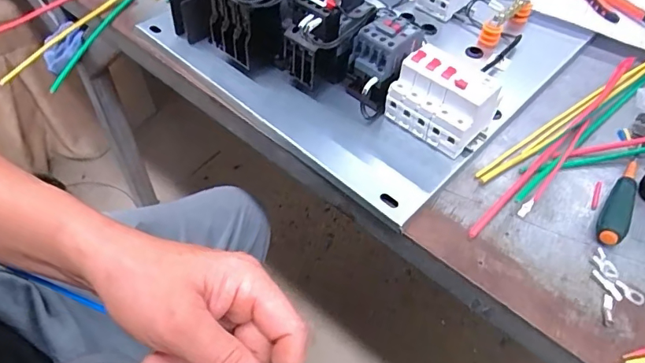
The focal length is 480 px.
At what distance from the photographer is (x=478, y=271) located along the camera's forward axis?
420mm

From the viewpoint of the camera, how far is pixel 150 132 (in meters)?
1.425

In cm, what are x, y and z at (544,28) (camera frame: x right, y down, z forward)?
(30.5, -21.0, 64.4)

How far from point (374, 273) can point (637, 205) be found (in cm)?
73.5

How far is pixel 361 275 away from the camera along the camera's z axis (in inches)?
45.78

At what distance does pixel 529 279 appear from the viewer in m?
0.424

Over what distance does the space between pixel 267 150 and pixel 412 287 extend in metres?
0.711

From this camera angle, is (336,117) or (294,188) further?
(294,188)

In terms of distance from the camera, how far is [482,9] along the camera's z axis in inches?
25.09

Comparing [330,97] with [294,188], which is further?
[294,188]

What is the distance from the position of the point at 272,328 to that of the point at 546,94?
18.68 inches

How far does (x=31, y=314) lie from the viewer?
0.444m

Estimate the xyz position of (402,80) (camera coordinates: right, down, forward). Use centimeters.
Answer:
(8.2, -10.3, 48.0)

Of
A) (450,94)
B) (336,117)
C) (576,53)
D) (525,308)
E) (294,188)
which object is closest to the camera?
(525,308)

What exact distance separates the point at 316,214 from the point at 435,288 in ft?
1.122

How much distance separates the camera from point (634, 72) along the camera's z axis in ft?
2.017

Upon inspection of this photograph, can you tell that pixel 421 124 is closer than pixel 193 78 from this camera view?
Yes

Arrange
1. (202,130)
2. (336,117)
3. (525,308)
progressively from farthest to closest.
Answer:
(202,130)
(336,117)
(525,308)

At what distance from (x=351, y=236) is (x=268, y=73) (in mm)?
713

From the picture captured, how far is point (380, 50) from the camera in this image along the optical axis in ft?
1.579

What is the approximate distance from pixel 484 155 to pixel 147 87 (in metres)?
1.167

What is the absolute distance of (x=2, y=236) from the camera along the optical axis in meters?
0.315

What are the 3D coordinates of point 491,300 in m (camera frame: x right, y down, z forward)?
(0.145, 0.101, 0.416)
